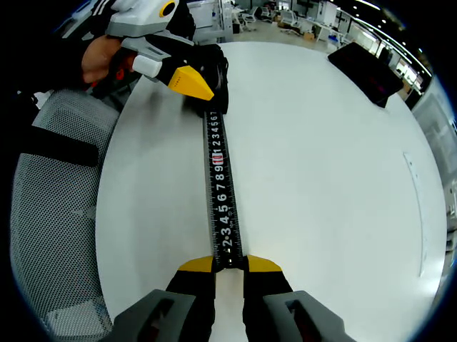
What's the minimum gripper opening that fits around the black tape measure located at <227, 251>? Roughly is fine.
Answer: Around 2 centimetres, I'd say.
